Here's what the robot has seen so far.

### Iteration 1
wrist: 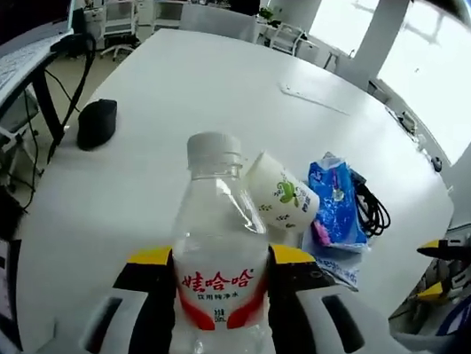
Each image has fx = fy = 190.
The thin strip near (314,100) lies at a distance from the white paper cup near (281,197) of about 18 in.
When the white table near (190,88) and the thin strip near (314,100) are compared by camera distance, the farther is the thin strip.
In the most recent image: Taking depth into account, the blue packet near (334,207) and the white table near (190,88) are 13 in apart.
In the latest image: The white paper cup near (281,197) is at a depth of 7 in.

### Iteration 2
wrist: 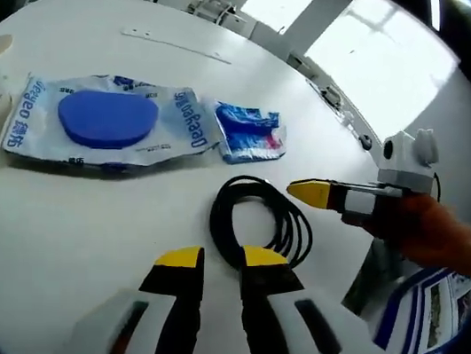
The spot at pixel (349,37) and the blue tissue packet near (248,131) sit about 112 in from each other.
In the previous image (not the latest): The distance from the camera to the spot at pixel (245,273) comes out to 3 in.
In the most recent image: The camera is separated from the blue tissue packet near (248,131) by 10 in.
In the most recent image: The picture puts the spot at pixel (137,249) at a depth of 4 in.
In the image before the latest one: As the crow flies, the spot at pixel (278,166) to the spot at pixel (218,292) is 5 in.
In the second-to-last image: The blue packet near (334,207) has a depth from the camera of 9 in.
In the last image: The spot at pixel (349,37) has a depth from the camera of 67 in.
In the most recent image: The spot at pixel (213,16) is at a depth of 90 in.
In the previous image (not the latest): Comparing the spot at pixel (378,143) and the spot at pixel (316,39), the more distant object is the spot at pixel (316,39).
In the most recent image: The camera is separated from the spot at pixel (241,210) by 7 in.
